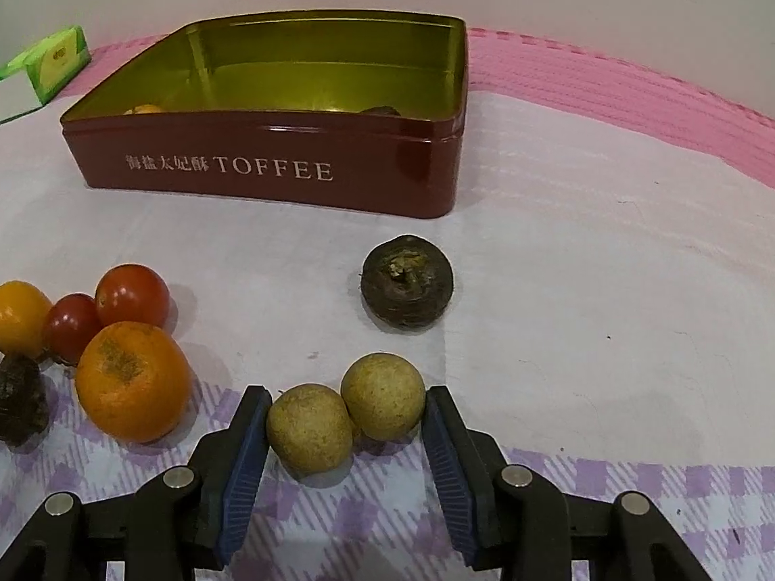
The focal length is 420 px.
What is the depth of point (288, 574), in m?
0.101
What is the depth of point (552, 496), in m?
0.067
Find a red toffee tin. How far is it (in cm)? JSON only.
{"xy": [268, 167], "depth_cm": 18.5}
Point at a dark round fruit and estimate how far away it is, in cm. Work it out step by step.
Pixel: (406, 283)
Edges: (366, 258), (447, 305)
Apparent span = sqrt((447 - 366)**2 + (305 - 258)**2) = 94 px
Real span ~ 3.4 cm
Distance = focal length * real span / apparent span = 420 * 3.4 / 94 = 15.2 cm
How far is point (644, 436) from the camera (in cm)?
11.5
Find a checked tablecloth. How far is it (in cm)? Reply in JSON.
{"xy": [654, 271], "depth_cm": 16.0}
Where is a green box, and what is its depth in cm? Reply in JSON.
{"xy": [38, 72], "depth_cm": 32.6}
